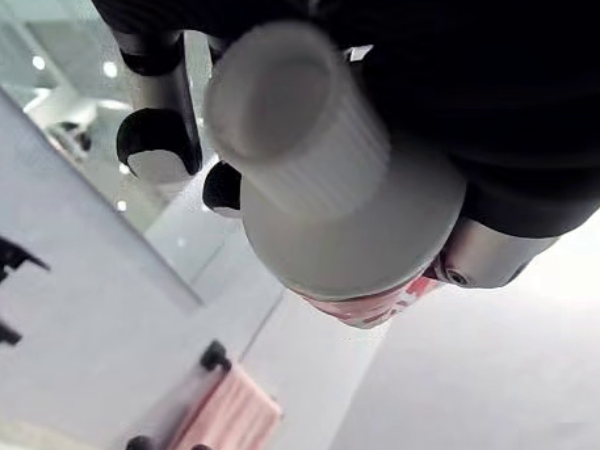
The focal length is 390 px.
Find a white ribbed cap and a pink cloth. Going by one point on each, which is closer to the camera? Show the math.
White ribbed cap: at (290, 121), depth ≈ 6.3 cm
Pink cloth: at (235, 416), depth ≈ 81.6 cm
Depths: 6.3 < 81.6
Closer: white ribbed cap
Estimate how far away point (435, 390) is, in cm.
105.0
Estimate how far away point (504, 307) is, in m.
1.12
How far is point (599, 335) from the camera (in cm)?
103.8
